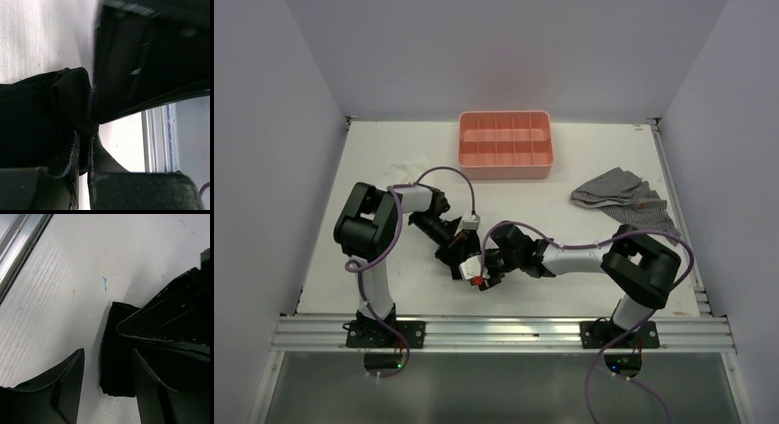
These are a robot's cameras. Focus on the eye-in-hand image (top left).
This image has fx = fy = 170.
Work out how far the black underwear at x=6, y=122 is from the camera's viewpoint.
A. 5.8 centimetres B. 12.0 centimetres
B
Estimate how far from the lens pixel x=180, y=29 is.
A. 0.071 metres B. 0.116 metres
A
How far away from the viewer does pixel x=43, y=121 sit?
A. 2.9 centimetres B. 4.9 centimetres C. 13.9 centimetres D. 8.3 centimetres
C
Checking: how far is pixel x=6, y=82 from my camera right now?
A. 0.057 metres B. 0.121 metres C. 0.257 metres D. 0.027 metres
B
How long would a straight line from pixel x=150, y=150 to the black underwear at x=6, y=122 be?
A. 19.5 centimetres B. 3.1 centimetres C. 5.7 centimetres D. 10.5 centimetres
A
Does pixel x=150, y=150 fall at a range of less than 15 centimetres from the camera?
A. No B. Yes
A
